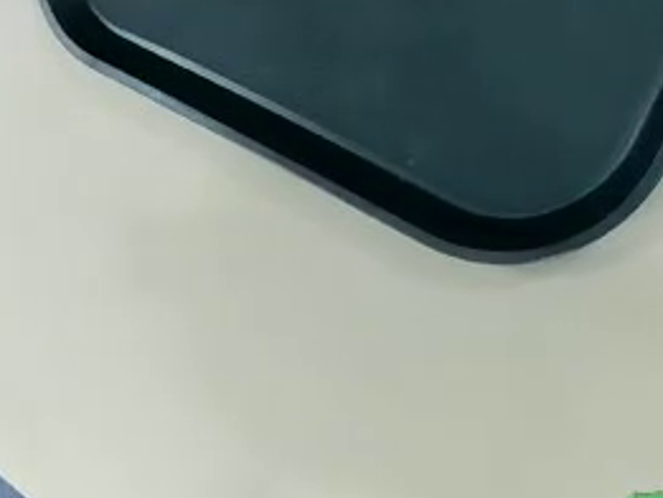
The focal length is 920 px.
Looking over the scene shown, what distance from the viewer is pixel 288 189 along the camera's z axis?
1.101 feet

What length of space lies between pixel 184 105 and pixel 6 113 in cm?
10.8

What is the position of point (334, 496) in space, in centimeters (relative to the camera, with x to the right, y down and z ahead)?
(0.1, 9.3, 33.9)

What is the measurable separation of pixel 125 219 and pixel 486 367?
0.16 m

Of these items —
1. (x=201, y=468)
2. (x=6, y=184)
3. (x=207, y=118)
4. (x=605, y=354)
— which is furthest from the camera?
(x=6, y=184)

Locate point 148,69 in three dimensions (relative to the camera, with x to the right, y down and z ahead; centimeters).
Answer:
(-7.0, -6.9, 34.4)

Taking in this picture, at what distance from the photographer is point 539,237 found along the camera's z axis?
0.949 feet

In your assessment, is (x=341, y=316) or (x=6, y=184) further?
(x=6, y=184)

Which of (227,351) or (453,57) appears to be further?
(227,351)

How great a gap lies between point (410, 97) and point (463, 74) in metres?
0.02

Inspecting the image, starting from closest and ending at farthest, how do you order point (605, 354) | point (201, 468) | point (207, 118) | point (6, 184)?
point (605, 354) < point (207, 118) < point (201, 468) < point (6, 184)

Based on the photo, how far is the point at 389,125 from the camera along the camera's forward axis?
315mm

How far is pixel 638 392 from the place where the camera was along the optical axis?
0.953 feet

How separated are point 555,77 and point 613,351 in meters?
0.09

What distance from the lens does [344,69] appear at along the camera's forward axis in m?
0.32

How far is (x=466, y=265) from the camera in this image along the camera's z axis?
31.1cm

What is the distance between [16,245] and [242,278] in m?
0.12

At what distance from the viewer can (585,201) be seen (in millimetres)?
289

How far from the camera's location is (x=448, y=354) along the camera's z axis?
31.6 cm

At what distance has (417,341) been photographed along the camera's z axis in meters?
0.32

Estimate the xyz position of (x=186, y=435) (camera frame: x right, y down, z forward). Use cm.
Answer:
(-5.9, 7.5, 36.4)

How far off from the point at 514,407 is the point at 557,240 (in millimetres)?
63

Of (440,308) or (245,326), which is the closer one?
(440,308)
